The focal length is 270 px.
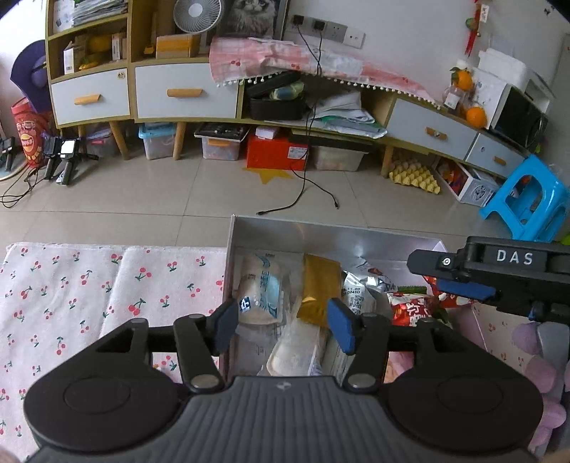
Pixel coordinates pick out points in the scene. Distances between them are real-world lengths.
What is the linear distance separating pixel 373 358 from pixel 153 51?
1004 mm

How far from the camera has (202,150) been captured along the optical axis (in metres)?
1.00

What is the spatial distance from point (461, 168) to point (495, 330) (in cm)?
115.3

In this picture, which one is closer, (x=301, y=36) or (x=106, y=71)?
(x=106, y=71)

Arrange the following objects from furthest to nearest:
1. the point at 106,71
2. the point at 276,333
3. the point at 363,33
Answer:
the point at 363,33 → the point at 106,71 → the point at 276,333

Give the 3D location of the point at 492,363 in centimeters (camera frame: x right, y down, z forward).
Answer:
(6.1, 3.6, 5.3)

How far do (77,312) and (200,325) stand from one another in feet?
0.64

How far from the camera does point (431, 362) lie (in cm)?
6.2

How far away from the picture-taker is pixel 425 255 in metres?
0.15

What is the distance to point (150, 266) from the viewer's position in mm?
243

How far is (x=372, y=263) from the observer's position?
296 millimetres

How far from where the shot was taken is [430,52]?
0.84 metres

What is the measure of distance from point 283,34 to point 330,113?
1.293 ft

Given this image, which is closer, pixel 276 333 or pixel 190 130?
pixel 276 333

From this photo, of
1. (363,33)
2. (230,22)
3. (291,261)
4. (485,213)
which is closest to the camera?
(291,261)

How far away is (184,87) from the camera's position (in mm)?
714

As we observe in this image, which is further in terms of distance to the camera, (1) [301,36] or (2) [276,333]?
(1) [301,36]

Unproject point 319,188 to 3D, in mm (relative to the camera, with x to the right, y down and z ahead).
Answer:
(137, -198, 953)

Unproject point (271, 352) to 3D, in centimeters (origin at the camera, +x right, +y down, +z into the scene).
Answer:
(-0.8, 8.3, 18.8)

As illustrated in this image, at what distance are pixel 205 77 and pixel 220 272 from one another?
2.409ft

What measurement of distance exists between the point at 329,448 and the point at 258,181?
0.93 metres

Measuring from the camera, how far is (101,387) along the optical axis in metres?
0.05

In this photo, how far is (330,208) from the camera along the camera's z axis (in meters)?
0.89
